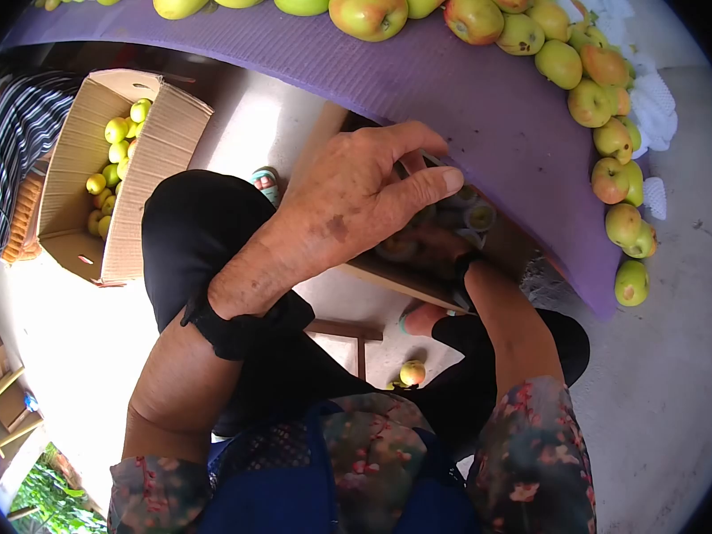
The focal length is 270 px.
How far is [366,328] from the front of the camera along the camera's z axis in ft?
2.283

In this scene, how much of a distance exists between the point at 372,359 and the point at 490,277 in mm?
494

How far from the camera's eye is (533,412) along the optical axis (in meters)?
0.169

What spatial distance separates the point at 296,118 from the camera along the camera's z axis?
58.6 centimetres

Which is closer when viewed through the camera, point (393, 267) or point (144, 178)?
point (144, 178)

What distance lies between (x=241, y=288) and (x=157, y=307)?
0.390 ft

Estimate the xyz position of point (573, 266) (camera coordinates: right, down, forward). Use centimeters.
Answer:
(27.3, -0.3, 26.4)

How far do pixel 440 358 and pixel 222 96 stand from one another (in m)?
0.946

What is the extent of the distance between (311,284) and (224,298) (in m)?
0.513

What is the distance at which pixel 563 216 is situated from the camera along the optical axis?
252 millimetres

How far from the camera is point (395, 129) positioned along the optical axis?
14.3 cm

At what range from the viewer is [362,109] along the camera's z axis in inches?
7.85

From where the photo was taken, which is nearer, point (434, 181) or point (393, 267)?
point (434, 181)

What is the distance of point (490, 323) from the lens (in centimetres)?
30.8

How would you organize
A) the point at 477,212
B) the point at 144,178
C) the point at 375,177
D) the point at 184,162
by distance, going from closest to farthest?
the point at 375,177
the point at 144,178
the point at 184,162
the point at 477,212

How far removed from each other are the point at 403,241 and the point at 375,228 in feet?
1.249

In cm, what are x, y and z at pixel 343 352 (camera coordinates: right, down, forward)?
(-3.4, 23.1, 72.1)

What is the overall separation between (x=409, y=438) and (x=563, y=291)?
1.653ft

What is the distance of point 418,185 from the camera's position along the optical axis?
14.9 cm

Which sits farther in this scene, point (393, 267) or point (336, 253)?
point (393, 267)

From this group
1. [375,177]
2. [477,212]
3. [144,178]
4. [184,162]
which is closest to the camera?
[375,177]

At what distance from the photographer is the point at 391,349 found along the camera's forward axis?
0.739 meters

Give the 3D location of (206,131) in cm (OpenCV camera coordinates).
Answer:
(-36.6, -34.1, 54.7)
